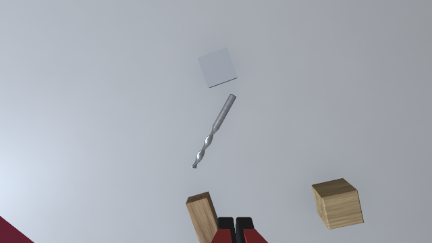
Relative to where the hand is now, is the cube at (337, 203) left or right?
right
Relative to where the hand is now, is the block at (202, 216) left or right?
left
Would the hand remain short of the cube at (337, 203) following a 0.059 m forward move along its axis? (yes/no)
yes
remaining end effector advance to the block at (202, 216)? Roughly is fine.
0.15 m
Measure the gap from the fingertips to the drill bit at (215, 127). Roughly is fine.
0.16 m
